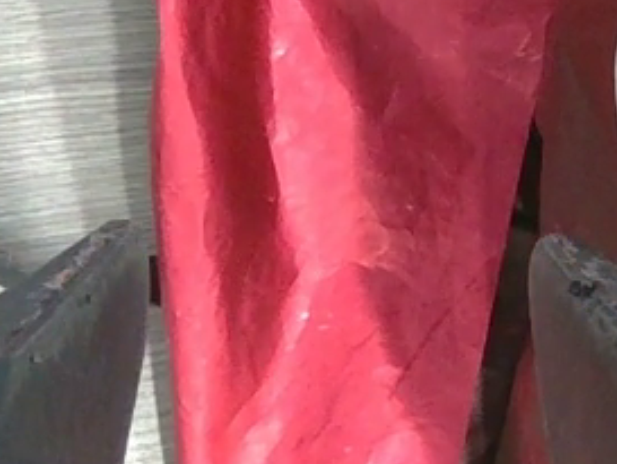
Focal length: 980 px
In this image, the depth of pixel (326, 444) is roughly 27.8 centimeters.
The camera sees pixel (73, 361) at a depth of 11.0 centimeters.
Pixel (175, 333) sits 26.8 centimeters from the camera.
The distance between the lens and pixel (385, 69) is 27.0 centimeters.
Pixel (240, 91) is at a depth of 25.6 centimeters.
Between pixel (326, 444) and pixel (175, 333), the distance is 5.3 centimeters.
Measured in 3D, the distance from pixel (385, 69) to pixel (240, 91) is 4.3 centimeters.
